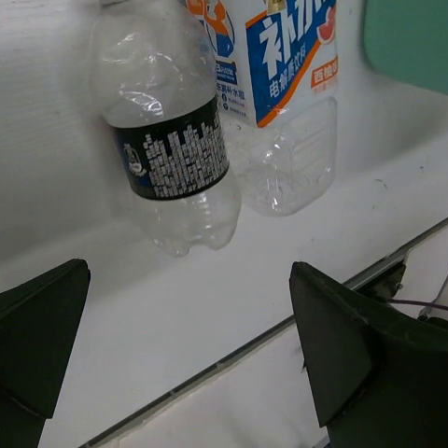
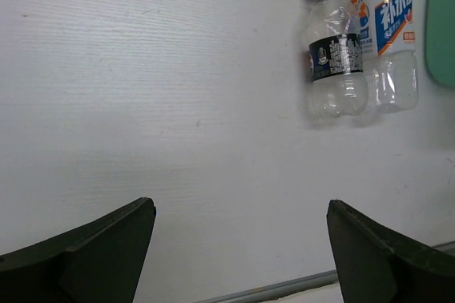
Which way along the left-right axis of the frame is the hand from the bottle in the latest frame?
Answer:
left
